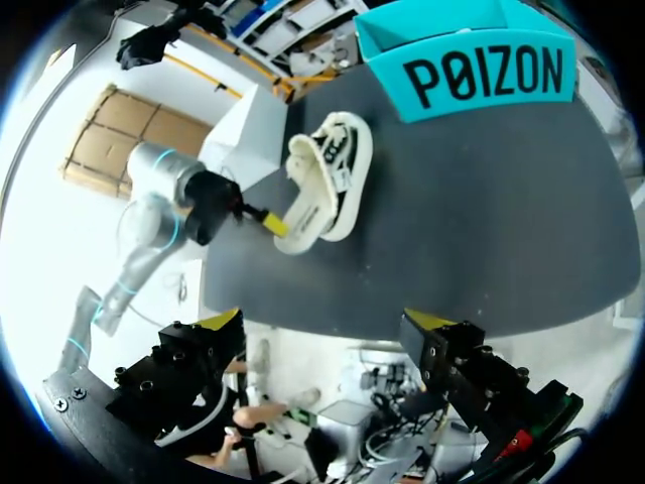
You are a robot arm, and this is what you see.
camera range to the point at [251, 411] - 82.6 cm
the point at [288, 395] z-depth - 124.2 cm
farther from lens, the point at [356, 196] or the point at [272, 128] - The point at [272, 128]
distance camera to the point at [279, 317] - 42.1 cm
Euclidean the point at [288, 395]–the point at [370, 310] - 143.2 cm
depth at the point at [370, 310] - 30.7 cm
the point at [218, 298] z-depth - 61.3 cm
